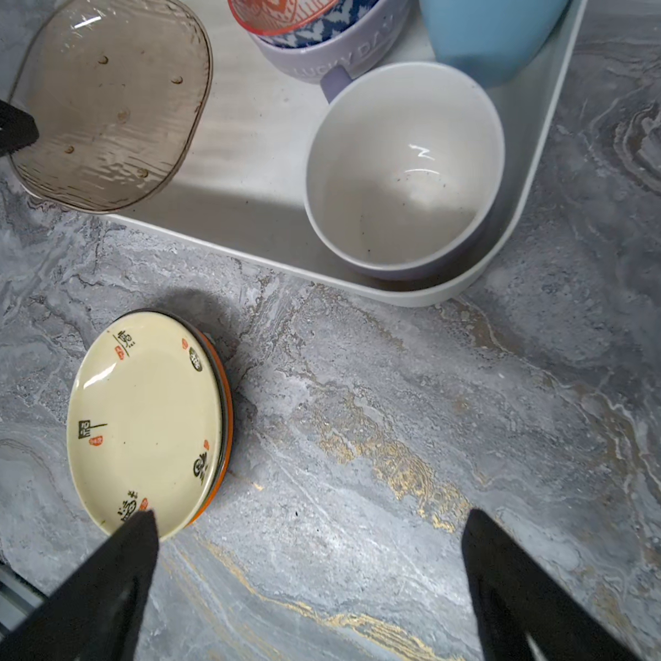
Scanning the photo from its right edge to its left, does the centre come after or before the blue mug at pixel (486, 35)?
A) after
B) before

A

To bring the blue mug to the middle of the view, should the image content be dragged right or left?
A) left
B) right

A

